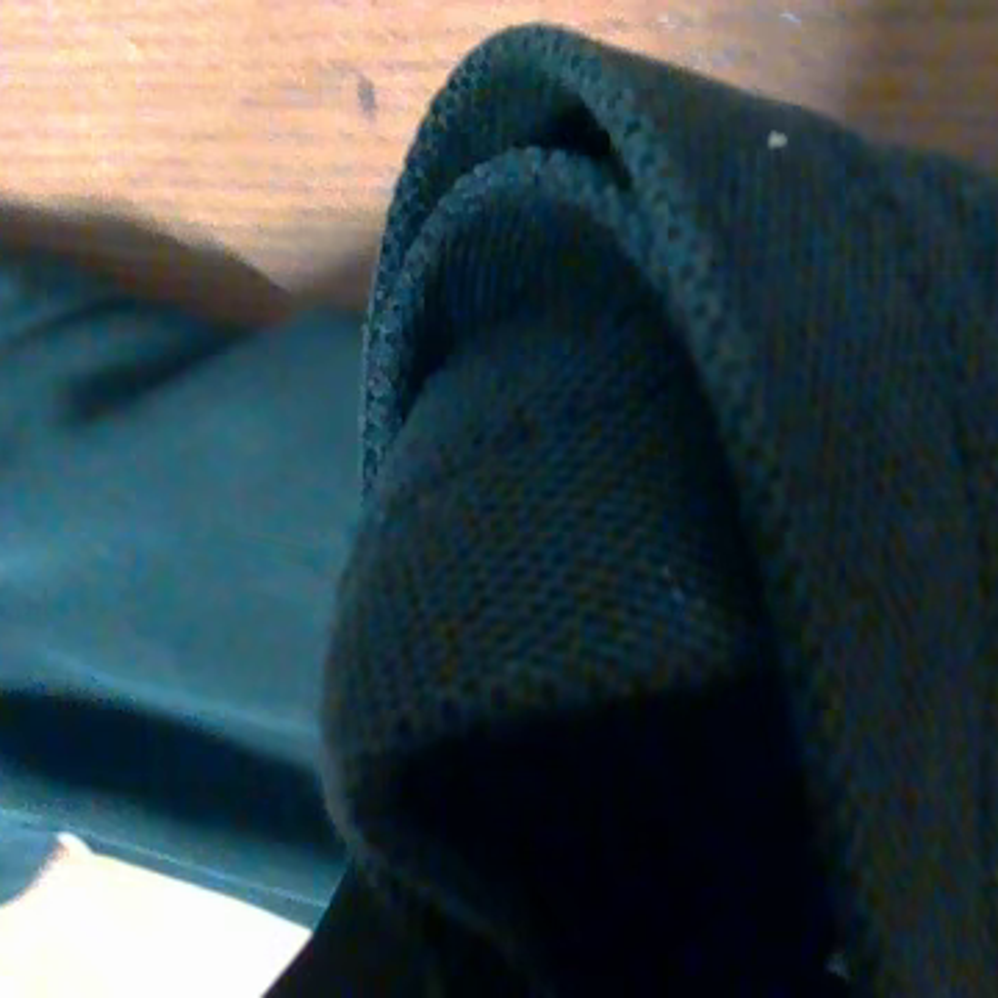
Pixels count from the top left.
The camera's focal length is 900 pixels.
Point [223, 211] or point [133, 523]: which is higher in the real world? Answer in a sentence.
Of point [223, 211] and point [133, 523], point [133, 523] is higher.

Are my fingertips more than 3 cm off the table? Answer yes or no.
Yes.

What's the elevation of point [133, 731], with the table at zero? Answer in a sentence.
Point [133, 731] is 2.1 cm above the table.

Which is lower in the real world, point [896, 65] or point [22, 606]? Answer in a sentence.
The one that's lower is point [896, 65].

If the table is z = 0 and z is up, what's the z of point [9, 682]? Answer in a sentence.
Relative to the table, the height of point [9, 682] is 2.7 cm.

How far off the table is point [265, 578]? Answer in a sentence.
Point [265, 578] is 2.5 cm above the table.

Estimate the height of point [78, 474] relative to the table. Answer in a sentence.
Point [78, 474] is 3.2 cm above the table.

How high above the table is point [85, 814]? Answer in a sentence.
Measured up from the table, point [85, 814] is at 3.0 cm.

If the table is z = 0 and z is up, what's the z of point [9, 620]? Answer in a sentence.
Measured up from the table, point [9, 620] is at 3.0 cm.

